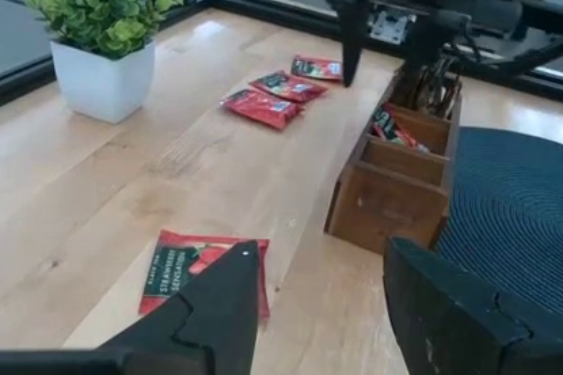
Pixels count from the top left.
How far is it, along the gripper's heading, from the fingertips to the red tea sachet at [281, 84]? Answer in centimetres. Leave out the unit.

43.9

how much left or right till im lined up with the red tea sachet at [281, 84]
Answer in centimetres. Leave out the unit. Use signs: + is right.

-0.7

